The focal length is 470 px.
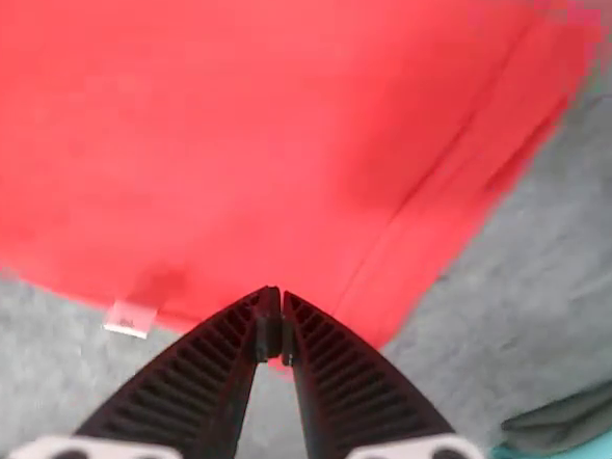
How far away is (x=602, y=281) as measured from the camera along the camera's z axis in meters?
0.166

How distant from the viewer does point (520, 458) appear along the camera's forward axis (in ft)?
0.695

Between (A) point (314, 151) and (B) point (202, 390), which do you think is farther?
(A) point (314, 151)

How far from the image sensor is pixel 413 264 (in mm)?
169

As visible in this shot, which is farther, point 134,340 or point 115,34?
point 134,340

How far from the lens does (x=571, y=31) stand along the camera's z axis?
124 millimetres

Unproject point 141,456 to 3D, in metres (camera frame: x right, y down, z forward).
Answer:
(-0.025, 0.034, 0.072)

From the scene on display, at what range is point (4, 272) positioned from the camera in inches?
7.39

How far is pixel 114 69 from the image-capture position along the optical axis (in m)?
0.140

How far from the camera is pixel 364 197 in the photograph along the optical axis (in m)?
0.156

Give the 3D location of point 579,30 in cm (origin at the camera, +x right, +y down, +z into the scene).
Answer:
(7.3, -5.3, 12.4)

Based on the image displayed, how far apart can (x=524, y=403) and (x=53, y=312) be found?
0.205m

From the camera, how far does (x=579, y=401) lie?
0.652 feet

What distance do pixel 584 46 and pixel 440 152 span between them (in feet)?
0.152

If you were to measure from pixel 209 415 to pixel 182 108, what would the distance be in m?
0.094

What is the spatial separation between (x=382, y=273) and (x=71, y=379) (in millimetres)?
157

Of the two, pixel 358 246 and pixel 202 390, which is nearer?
pixel 202 390

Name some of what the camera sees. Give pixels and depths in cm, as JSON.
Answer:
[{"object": "small white tag", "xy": [128, 319], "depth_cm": 19.5}]
